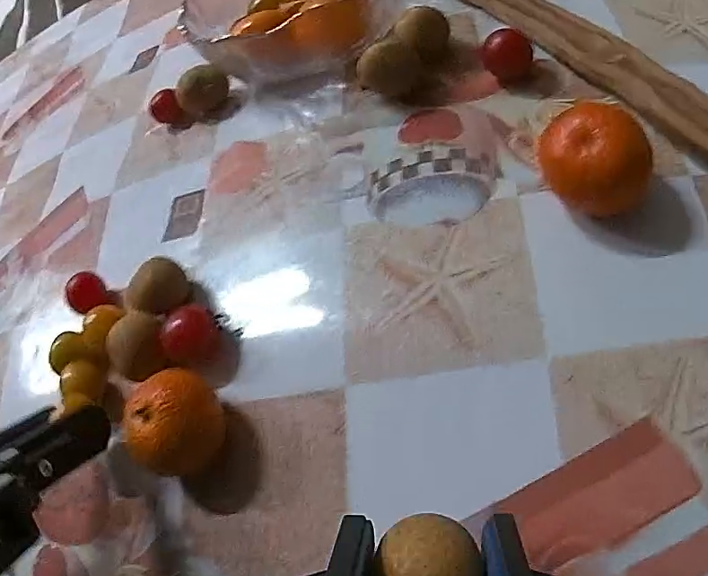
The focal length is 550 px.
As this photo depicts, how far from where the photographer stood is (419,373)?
6.87 inches

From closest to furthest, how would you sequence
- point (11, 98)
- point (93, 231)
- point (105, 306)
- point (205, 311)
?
point (205, 311) → point (105, 306) → point (93, 231) → point (11, 98)

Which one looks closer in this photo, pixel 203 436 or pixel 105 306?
pixel 203 436

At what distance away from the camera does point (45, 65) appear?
1.429ft

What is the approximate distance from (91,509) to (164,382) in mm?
76

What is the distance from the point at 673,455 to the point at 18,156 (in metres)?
0.447

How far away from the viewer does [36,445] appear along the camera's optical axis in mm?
158

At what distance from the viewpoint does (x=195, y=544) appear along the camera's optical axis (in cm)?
17.3

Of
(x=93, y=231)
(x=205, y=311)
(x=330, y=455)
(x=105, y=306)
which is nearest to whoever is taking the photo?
(x=330, y=455)

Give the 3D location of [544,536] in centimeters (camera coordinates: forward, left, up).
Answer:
(13.8, -5.3, -6.9)

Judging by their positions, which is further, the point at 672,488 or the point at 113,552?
the point at 113,552

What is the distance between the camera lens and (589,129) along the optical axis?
160 mm

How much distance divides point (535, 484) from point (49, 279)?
0.860 ft

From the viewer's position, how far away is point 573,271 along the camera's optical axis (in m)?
0.173

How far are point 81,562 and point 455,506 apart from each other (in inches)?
6.15

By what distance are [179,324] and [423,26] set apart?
161mm

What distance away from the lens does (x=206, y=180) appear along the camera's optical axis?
0.837ft

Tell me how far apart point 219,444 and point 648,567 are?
14.3cm

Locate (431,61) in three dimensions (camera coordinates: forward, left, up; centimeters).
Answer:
(24.3, -3.3, 10.7)

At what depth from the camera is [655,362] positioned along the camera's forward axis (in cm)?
15.0

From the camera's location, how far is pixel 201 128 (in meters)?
0.277

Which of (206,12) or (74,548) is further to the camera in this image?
(206,12)

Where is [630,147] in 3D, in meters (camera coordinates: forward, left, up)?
(0.154, -0.084, 0.047)
